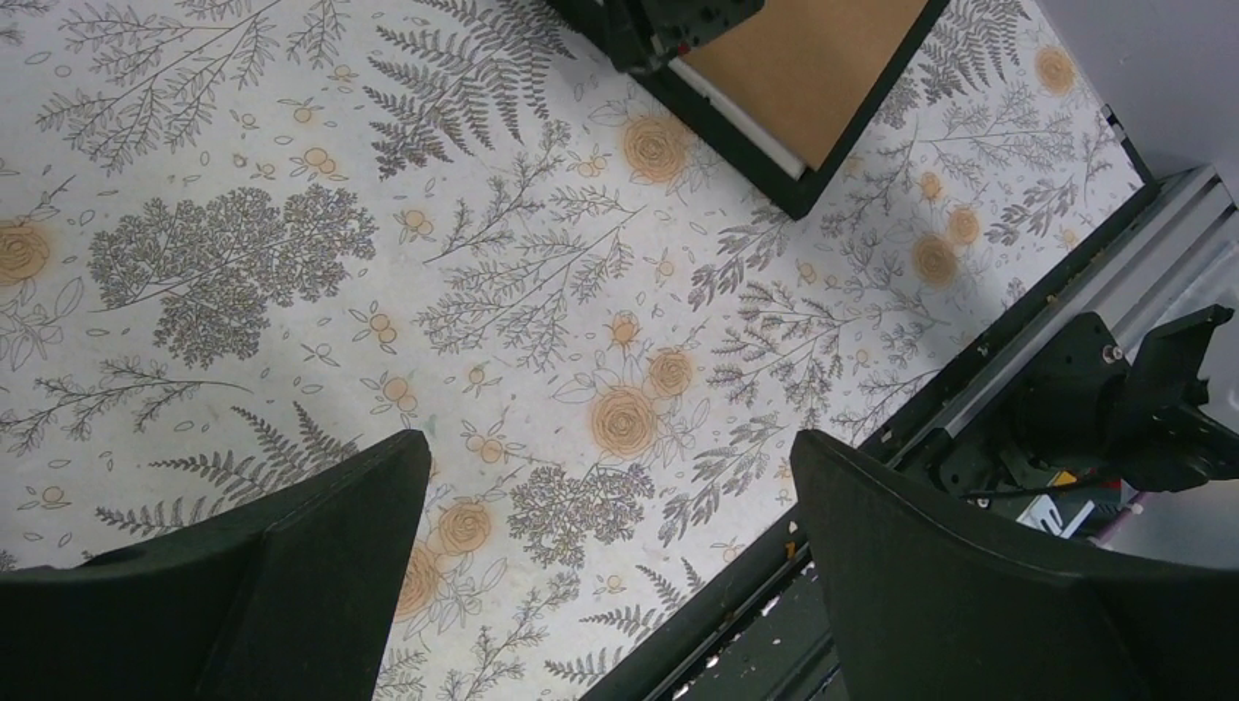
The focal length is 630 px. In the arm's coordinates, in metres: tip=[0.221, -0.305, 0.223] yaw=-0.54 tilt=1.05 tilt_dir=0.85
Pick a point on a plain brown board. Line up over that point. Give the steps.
Plain brown board: at (798, 62)
Where the gripper would land: (502, 443)
Offset right in the image ≈ 0.187 m
Offset up in the image ≈ 0.256 m
Image right, in the arm's axes = (cos(yaw), sin(yaw)) = (cos(-0.54), sin(-0.54)) = (0.858, -0.514)
Image up, in the arm's axes = (-sin(yaw), cos(yaw)) = (0.514, 0.858)
Move = offset right × image right + offset up × image up = 0.187 × (0.858, -0.514) + 0.256 × (0.514, 0.858) = (0.292, 0.124) m
Goal = tip + move = (0.221, -0.305) + (0.292, 0.124) = (0.513, -0.181) m
Distance to move = √(0.292² + 0.124²) = 0.317 m
Lined up already (within 0.02 m)? 0.317 ≥ 0.02, so no
